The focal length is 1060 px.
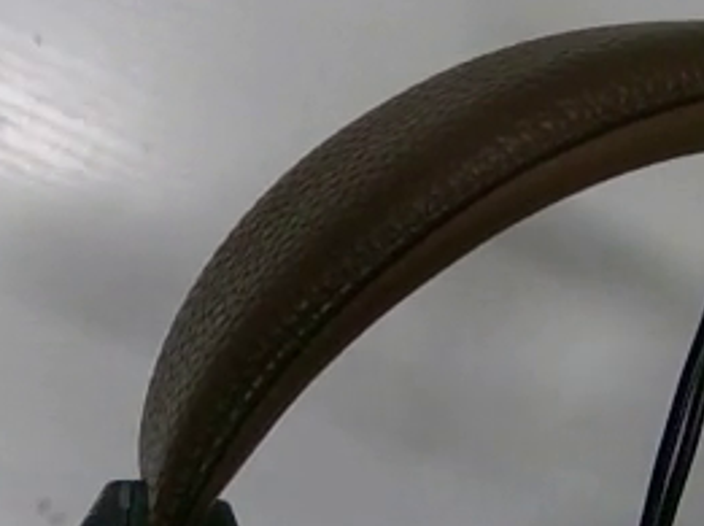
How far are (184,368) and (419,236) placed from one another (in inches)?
1.26

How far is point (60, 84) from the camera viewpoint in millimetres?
276

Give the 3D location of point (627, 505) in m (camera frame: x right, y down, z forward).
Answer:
(0.082, 0.074, 0.326)

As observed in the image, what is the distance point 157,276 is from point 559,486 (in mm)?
135

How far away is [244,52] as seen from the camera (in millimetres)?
289

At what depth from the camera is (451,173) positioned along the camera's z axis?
11.8 centimetres

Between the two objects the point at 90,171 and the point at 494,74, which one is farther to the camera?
the point at 90,171

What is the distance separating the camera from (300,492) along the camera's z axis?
0.980 ft

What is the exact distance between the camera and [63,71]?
0.28 meters

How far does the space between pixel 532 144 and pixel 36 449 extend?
0.657ft

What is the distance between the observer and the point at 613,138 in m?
0.12

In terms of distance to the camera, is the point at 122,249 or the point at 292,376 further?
the point at 122,249

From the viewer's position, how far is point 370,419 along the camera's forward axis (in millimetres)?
303

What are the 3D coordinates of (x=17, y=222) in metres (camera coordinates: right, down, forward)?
(-0.088, -0.011, 0.274)

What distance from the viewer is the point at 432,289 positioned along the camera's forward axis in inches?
12.07

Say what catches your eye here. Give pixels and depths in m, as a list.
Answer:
- headband (430, 182): 0.117 m

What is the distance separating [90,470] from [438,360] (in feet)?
0.34

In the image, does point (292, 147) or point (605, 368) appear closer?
point (292, 147)
